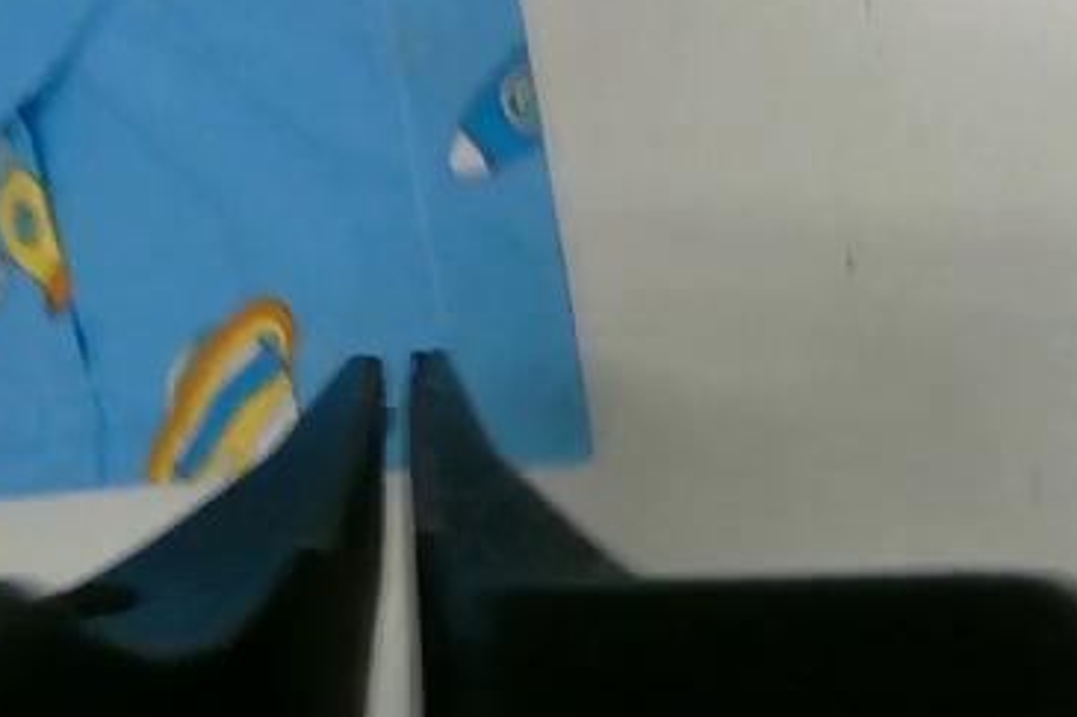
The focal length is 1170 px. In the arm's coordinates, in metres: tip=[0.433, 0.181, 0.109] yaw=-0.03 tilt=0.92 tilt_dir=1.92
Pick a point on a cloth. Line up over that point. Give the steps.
Cloth: at (10, 72)
Where the gripper would land: (600, 309)
Offset right in the image ≈ -0.145 m
Offset up in the image ≈ 0.052 m
Image right, in the arm's axes = (cos(yaw), sin(yaw)) = (cos(-0.03), sin(-0.03)) = (1.000, -0.030)
Image up, in the arm's axes = (-sin(yaw), cos(yaw)) = (0.030, 1.000)
Move = offset right · image right + offset up · image up = -0.145 · (1.000, -0.030) + 0.052 · (0.030, 1.000) = (-0.143, 0.056) m
Goal = tip + move = (0.433, 0.181) + (-0.143, 0.056) = (0.290, 0.237) m
Length of the move = √((-0.143)² + 0.056²) = 0.154 m
Already lined up (within 0.02 m)? 0.154 ≥ 0.02, so no
